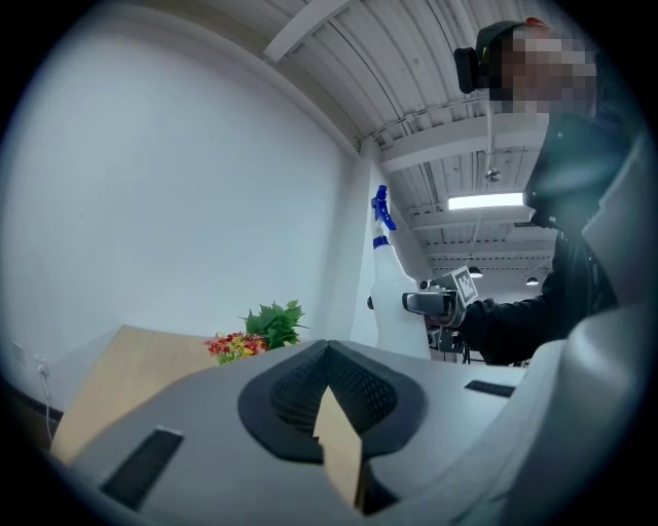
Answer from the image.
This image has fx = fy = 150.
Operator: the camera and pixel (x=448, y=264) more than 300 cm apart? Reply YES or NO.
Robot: YES
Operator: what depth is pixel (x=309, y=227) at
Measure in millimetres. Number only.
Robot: 1571
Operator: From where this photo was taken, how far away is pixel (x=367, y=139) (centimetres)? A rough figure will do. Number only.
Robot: 209
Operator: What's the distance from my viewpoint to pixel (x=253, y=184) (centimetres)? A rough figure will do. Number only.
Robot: 110
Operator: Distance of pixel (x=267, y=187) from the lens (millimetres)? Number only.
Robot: 1202
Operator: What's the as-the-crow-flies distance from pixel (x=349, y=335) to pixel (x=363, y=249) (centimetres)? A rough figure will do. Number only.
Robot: 97
